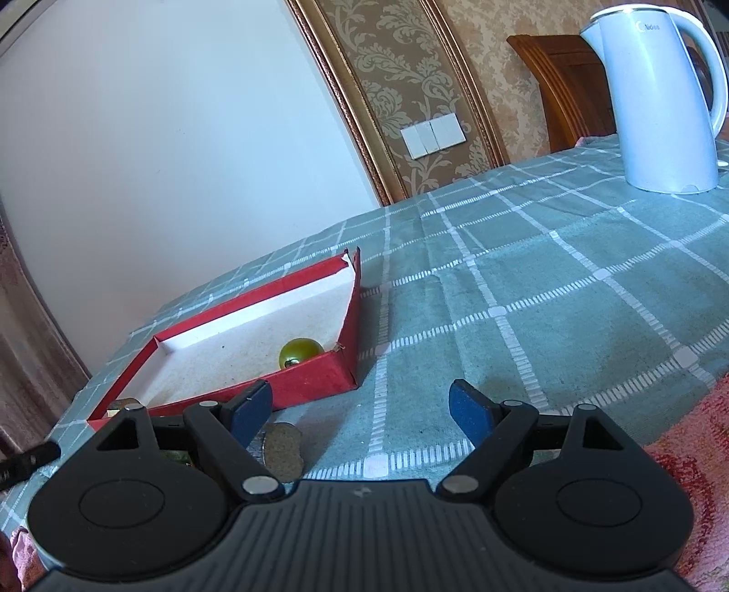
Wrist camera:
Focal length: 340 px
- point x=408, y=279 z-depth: 0.336 meters
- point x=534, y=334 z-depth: 0.195 meters
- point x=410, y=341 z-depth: 0.246 meters
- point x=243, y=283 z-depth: 0.597 meters
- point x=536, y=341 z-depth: 0.188 meters
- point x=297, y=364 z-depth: 0.212 meters
